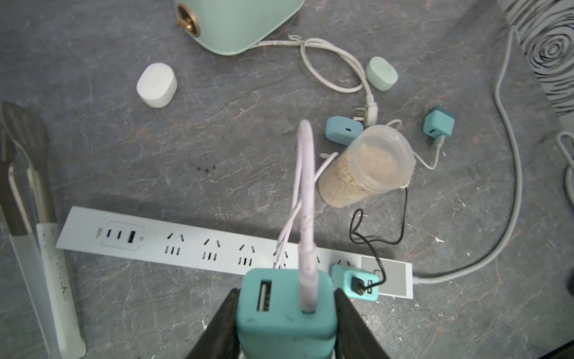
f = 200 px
Moving at the same steady speed straight from the camera, which could the gripper reach first, the power strip or the teal charger block seen at column 279, row 332?
The teal charger block
Moving straight at a fixed speed, which of the power strip or the teal charger block seen at column 279, row 332 would take the camera more seconds to touch?
The power strip
Rotate the picture 90 degrees clockwise. Does the power strip end up below or above the teal charger block seen at column 279, row 332?
Above
If the teal charger block seen at column 279, row 332 were stacked directly on top of the power strip, which way would the teal charger block seen at column 279, row 332 have to shift sideways in the image: right or left?
Left
